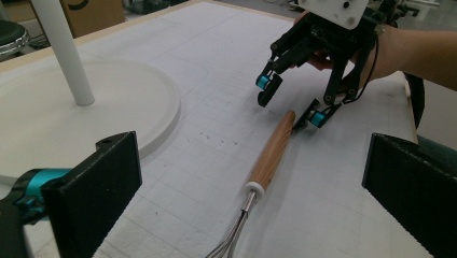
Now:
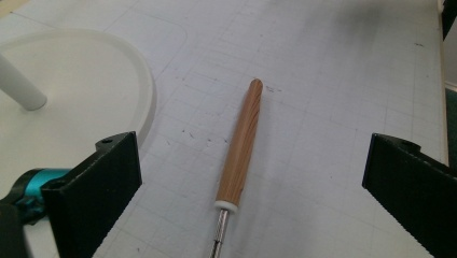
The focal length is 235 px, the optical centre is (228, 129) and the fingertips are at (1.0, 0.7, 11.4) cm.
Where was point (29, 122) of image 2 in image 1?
[77, 114]
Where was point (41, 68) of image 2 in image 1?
[92, 80]
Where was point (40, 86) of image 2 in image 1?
[92, 89]
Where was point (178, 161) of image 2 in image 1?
[195, 153]
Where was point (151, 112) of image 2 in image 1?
[176, 118]
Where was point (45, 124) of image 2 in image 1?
[91, 115]
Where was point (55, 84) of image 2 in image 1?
[102, 91]
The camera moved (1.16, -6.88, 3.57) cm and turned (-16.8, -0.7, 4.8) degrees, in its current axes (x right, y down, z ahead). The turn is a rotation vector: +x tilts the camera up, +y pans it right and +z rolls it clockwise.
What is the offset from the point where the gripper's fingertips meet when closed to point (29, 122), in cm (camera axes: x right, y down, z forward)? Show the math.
In image 1: (77, 114)
Lens distortion: small
Without the rotation = (77, 114) rotated by (16.8, 0.7, -4.8) degrees = (69, 56)
Parallax in y = 56 - 122 = -66 px
Pixels from centre = 56 - 129 = -73 px
Depth = (focal length × move down - pixels from centre × move ahead) / parallax = (235 × (-6.88) - (-73) × 3.57) / (-66) = (-1616.8 - (-260.61)) / (-66) = -1356.19 / (-66) = 20.5 cm
Right of the camera ≈ -17.6 cm
Down from the camera ≈ -0.6 cm
Offset = (right, down, depth) - fingertips = (-17.6, -0.6, 20.5) - (1.0, 0.7, 11.4) = (-18.6, -1.3, 9.1) cm
Between the fingers? no
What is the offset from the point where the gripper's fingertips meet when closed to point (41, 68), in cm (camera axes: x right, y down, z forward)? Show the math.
In image 1: (92, 80)
Lens distortion: small
Without the rotation = (92, 80) rotated by (16.8, 0.7, -4.8) degrees = (75, 15)
Parallax in y = 15 - 68 = -53 px
Pixels from centre = 15 - 129 = -114 px
Depth = (focal length × move down - pixels from centre × move ahead) / parallax = (235 × (-6.88) - (-114) × 3.57) / (-53) = (-1616.8 - (-406.98)) / (-53) = -1209.82 / (-53) = 22.8 cm
Right of the camera ≈ -18.4 cm
Down from the camera ≈ -6.0 cm
Offset = (right, down, depth) - fingertips = (-18.4, -6.0, 22.8) - (1.0, 0.7, 11.4) = (-19.4, -6.7, 11.4) cm
Between the fingers? no
